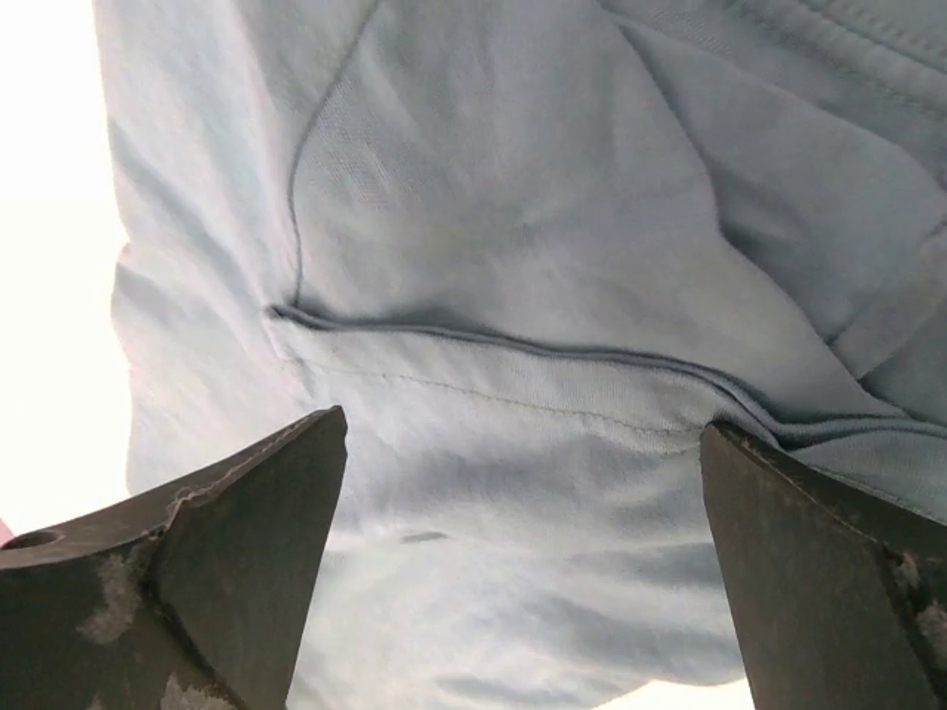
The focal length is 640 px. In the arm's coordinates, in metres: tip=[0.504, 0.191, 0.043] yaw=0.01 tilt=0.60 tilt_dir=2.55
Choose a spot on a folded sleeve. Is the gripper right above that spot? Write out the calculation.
Folded sleeve: pixel (642, 298)
Going straight down, the gripper lands at: (546, 401)
Offset right in the picture ≈ 0.020 m
Offset up in the picture ≈ 0.033 m
Picture right, in the arm's axes = (cos(yaw), sin(yaw)) = (cos(0.01), sin(0.01)) = (1.000, 0.010)
Picture up, in the arm's axes = (-sin(yaw), cos(yaw)) = (-0.010, 1.000)
Move = offset right × picture right + offset up × picture up = 0.020 × (1.000, 0.010) + 0.033 × (-0.010, 1.000) = (0.020, 0.033) m
Target = tip + move = (0.504, 0.191) + (0.020, 0.033) = (0.524, 0.224) m
Length of the move = √(0.020² + 0.033²) = 0.039 m
Lined up (within 0.02 m)? 0.039 ≥ 0.02, so no
